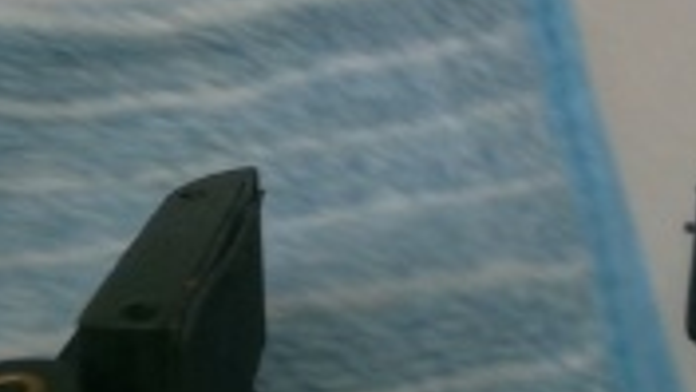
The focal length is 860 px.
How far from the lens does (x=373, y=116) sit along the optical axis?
0.169 m

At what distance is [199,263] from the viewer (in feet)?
0.268

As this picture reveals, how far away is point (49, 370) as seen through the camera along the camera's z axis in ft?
0.234

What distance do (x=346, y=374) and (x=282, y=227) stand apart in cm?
2.9

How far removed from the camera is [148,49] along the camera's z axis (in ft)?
0.555

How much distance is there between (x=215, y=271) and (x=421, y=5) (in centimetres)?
11.4

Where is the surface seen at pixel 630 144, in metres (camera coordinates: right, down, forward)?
(0.058, -0.011, 0.174)

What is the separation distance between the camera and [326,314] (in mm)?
147

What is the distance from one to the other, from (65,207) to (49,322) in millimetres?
21

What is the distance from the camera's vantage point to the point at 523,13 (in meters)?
0.184

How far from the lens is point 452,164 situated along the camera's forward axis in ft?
0.544

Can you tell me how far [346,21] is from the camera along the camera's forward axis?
0.177 m

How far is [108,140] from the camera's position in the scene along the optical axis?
0.160m

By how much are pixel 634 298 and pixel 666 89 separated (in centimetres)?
5.3

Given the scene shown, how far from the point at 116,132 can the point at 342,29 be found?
0.050 m

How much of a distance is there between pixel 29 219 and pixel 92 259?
1.4cm

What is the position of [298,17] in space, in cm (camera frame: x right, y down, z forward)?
(-1.0, -3.7, 17.6)

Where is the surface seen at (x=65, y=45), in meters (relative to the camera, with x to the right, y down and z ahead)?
(-0.054, -0.029, 0.167)
